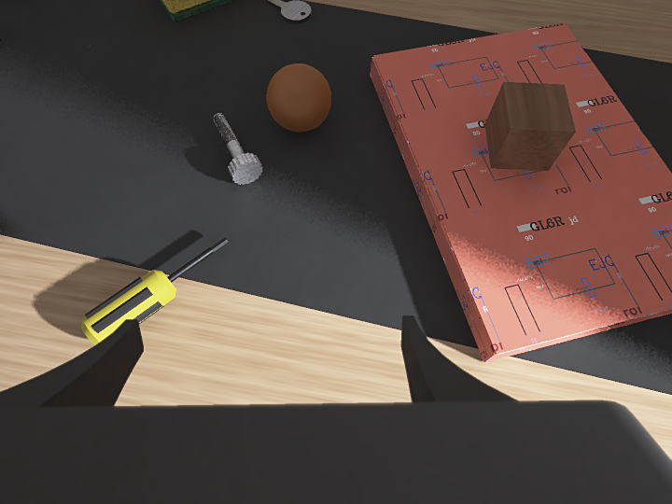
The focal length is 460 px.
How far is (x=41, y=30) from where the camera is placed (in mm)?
335

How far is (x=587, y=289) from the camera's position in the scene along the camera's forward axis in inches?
9.04

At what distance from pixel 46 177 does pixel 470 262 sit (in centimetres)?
25.3

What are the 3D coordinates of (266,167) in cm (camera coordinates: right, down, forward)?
(-4.3, -5.2, 28.2)

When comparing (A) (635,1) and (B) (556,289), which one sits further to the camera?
(A) (635,1)

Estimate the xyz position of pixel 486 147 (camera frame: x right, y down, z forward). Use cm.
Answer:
(8.9, -6.2, 27.0)

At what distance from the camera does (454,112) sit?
0.924ft

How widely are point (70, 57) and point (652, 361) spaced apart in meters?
0.408

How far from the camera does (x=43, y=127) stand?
29.4cm

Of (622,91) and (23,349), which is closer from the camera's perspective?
(23,349)

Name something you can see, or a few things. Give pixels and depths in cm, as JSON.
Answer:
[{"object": "bolt", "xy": [241, 162], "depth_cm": 25.9}, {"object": "key", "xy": [292, 10], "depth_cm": 34.2}, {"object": "ball", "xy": [299, 97], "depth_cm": 26.2}, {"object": "screwdriver", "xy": [137, 300], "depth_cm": 22.2}, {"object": "book", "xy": [532, 222], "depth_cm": 24.7}, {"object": "block", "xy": [528, 126], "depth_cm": 23.4}]

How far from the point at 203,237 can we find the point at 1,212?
0.393 feet

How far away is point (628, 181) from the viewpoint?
0.852ft

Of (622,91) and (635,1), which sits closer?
(622,91)

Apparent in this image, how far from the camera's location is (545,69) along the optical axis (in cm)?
29.9

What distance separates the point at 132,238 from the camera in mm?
258

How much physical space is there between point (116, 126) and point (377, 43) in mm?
190

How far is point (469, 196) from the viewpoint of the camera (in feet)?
0.833
